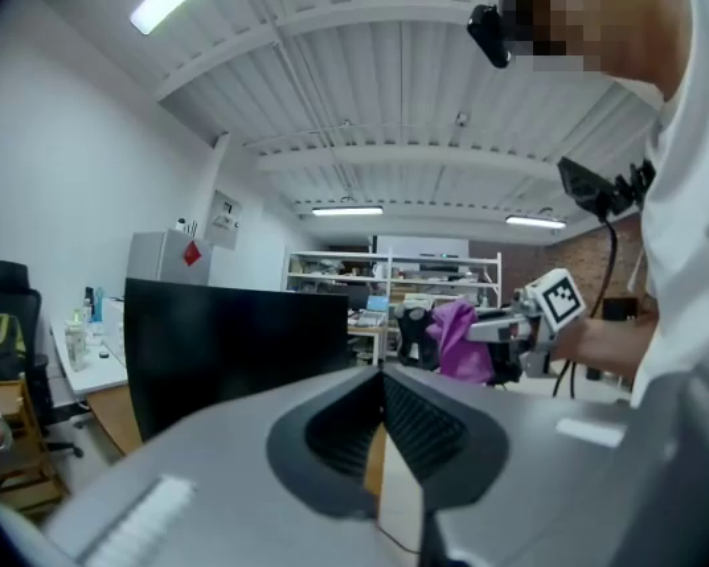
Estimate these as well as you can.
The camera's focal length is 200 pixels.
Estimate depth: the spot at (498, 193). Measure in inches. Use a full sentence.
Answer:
The spot at (498, 193) lies at roughly 95.1 in from the camera.
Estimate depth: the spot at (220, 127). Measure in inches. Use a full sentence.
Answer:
The spot at (220, 127) lies at roughly 63.4 in from the camera.
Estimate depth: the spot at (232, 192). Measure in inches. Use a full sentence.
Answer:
The spot at (232, 192) lies at roughly 76.2 in from the camera.
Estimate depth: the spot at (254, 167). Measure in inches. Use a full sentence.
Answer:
The spot at (254, 167) lies at roughly 85.9 in from the camera.
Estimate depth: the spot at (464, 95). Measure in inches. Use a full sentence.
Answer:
The spot at (464, 95) lies at roughly 42.1 in from the camera.
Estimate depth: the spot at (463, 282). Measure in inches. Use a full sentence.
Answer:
The spot at (463, 282) lies at roughly 112.7 in from the camera.
